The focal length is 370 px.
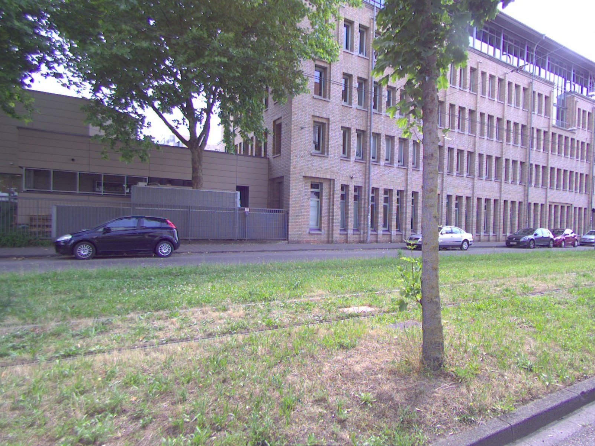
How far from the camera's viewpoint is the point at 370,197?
29.3 metres

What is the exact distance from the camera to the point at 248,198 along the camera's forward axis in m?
23.5

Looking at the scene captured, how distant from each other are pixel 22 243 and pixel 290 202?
1240cm

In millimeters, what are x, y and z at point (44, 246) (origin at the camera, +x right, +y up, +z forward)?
(-9967, -893, 15038)

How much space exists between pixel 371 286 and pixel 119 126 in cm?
1247

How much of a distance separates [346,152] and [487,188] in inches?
586

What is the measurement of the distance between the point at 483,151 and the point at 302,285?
28.3 metres

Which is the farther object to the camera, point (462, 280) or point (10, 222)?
point (10, 222)

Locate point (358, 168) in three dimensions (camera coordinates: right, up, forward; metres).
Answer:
(4.02, 3.41, 23.72)

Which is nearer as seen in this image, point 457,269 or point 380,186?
point 457,269

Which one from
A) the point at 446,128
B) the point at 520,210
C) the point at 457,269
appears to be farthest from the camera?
the point at 520,210

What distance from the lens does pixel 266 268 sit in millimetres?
9967

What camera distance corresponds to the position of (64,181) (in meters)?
22.7

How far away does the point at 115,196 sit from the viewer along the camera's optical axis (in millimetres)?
19971

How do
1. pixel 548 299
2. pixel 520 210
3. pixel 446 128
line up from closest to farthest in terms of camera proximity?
pixel 446 128 → pixel 548 299 → pixel 520 210

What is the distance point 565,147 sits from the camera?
119 ft

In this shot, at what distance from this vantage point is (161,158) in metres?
21.0

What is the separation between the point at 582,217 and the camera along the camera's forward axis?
127 feet

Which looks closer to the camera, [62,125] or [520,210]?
[62,125]

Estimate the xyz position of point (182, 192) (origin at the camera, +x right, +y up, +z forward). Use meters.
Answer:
(-5.74, 1.47, 18.70)

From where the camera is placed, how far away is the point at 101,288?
6.13 metres

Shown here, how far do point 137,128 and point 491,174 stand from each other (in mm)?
28063

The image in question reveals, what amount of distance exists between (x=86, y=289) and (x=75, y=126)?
66.1 ft
